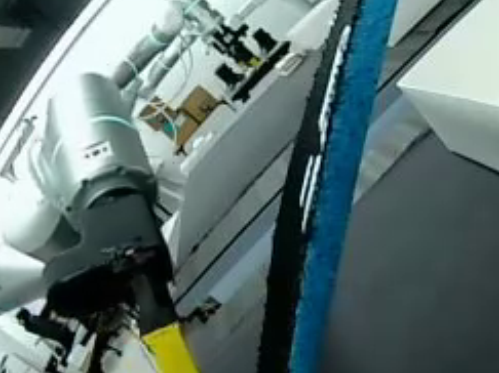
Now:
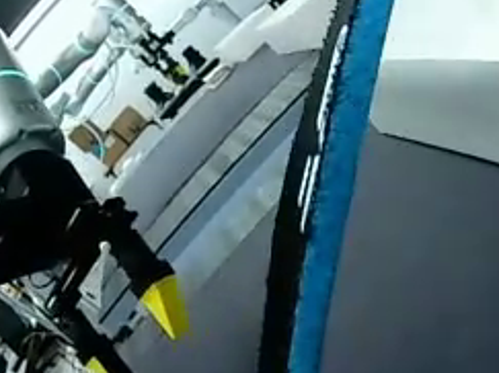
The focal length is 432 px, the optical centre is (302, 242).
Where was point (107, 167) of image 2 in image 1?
[178, 145]
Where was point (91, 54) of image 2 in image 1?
[165, 45]
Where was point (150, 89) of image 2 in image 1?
[221, 70]
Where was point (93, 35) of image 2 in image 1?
[167, 28]
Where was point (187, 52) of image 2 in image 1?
[258, 34]
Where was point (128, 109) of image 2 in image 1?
[198, 89]
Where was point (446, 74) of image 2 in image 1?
out of view
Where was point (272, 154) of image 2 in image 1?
hidden
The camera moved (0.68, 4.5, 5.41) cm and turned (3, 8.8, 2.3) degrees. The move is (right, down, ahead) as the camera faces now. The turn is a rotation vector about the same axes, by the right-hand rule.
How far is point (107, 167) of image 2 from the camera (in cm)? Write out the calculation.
Same point in image 1: (178, 145)
Lens distortion: too large to triangulate
Depth by eye ≈ 401.1 cm
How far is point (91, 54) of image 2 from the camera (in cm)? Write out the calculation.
Same point in image 1: (165, 45)
Lens distortion: too large to triangulate
Depth by eye ≈ 122.4 cm
